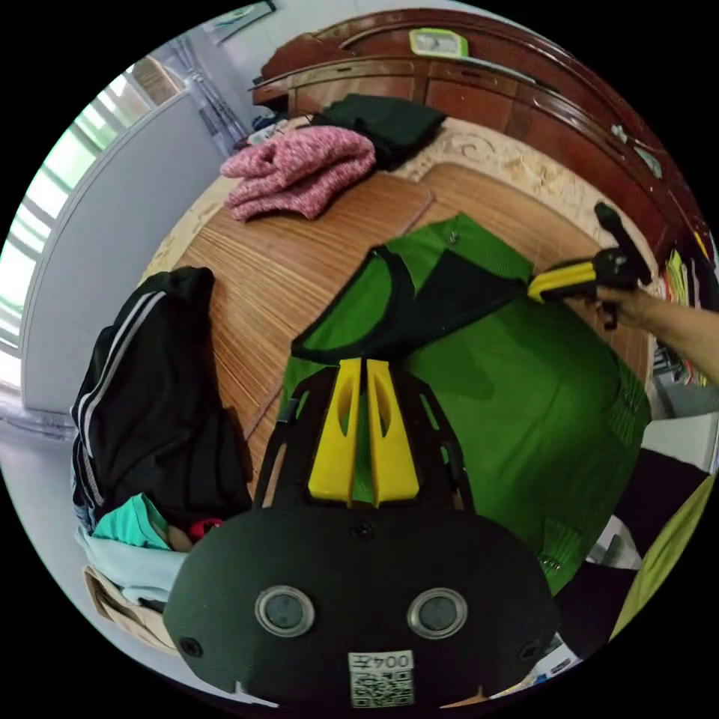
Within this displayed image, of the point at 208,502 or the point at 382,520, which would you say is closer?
the point at 382,520

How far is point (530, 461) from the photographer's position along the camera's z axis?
0.806ft

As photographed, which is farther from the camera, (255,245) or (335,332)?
(255,245)

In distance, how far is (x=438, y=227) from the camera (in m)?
0.34

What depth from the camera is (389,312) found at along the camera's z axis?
1.032 ft

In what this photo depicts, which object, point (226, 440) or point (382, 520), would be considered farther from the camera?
point (226, 440)

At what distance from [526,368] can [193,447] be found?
0.55 meters

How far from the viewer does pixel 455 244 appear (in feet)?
1.06

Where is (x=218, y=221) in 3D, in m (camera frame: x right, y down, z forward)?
(-0.450, -0.453, 0.474)

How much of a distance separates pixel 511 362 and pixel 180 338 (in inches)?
21.75

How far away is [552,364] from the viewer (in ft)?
0.87

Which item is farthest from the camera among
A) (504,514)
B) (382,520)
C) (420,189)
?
(420,189)

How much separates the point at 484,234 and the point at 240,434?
587 millimetres

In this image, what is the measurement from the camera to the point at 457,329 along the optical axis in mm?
301

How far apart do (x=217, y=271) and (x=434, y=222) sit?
19.86 inches

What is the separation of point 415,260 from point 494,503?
1.364 feet

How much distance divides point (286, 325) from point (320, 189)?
0.30 m

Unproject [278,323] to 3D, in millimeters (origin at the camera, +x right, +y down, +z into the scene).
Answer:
(-146, -76, 350)

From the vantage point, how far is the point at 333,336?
0.33 m

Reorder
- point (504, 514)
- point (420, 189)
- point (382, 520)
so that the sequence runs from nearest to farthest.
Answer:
point (382, 520), point (504, 514), point (420, 189)

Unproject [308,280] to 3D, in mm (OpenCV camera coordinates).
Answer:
(-98, -156, 358)

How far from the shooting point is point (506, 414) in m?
0.27

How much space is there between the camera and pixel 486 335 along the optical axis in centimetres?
29.3
